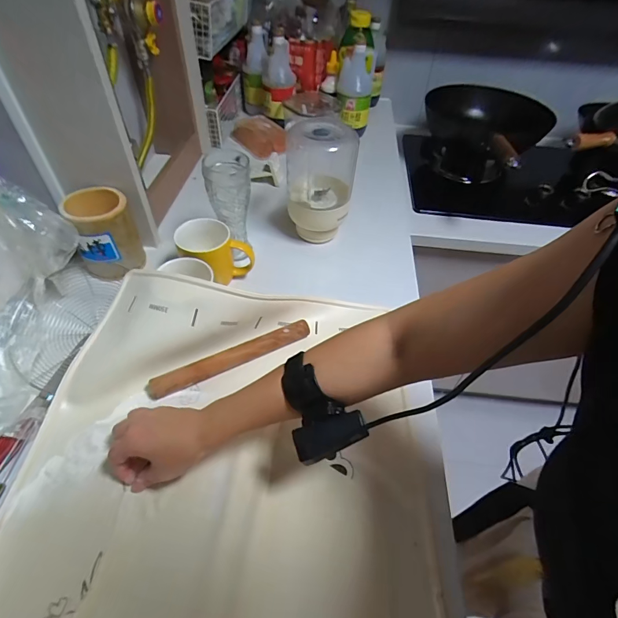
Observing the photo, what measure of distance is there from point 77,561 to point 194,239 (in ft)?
1.392

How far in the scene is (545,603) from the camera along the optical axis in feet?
1.117

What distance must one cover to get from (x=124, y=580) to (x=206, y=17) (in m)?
0.923

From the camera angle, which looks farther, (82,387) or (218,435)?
(82,387)

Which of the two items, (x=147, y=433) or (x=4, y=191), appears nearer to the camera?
(x=147, y=433)

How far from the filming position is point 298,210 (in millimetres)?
644

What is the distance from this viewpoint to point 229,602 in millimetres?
343

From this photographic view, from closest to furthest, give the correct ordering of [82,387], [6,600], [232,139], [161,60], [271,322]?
[6,600]
[82,387]
[271,322]
[161,60]
[232,139]

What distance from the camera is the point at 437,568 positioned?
14.76 inches

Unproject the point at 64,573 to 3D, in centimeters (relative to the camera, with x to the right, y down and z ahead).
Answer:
(-23.8, 25.8, 36.3)

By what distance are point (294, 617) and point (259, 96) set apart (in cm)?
110.0

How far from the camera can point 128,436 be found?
381 millimetres

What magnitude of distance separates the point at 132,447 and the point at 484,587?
0.435 meters

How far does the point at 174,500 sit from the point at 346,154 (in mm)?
531

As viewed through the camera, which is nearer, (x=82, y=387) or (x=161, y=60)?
(x=82, y=387)

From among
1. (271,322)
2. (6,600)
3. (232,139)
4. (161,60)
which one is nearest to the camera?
(6,600)

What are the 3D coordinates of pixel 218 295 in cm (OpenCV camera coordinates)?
(-11.7, -1.8, 48.3)

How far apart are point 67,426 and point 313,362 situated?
1.054ft

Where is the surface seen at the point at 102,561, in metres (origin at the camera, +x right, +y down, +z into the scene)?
(-0.204, 0.249, 0.369)

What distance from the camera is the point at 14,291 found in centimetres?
51.3

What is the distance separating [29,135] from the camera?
527 mm

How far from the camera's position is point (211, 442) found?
0.368 m

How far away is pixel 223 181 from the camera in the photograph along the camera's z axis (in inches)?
21.80
